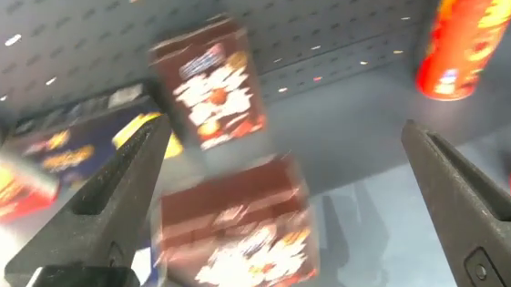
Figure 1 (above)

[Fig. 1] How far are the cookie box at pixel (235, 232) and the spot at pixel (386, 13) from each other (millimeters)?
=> Close to 343 millimeters.
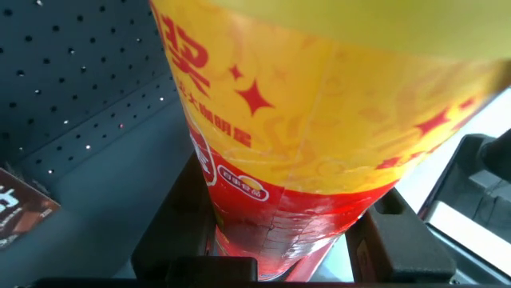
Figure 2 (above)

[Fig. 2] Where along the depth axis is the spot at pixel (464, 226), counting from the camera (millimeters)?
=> The depth is 400 millimeters.
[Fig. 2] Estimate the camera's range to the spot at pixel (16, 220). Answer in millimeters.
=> Its depth is about 280 millimeters.
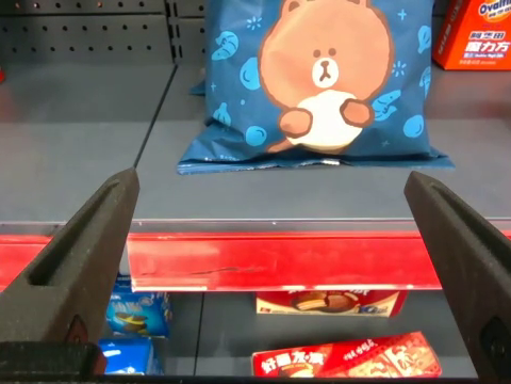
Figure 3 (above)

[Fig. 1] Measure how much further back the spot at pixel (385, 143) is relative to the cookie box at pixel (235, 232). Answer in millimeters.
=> Around 190 millimeters deeper.
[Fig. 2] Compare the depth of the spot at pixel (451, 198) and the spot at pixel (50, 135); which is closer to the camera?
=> That's the spot at pixel (50, 135).
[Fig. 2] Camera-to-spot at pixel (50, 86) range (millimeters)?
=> The camera is 277 millimeters from the spot at pixel (50, 86).
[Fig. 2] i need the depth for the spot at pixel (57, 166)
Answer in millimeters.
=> 330 millimeters.
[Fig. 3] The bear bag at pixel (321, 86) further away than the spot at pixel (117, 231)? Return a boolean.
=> true
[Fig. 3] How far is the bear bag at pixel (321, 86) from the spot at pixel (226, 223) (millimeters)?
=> Around 126 millimeters, point to point.
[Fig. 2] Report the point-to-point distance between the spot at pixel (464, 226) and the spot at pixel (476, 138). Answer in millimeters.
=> roughly 185 millimeters
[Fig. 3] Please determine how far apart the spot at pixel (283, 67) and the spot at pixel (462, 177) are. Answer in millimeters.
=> Around 159 millimeters.
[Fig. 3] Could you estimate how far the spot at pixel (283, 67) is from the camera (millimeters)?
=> I'd say 253 millimeters.
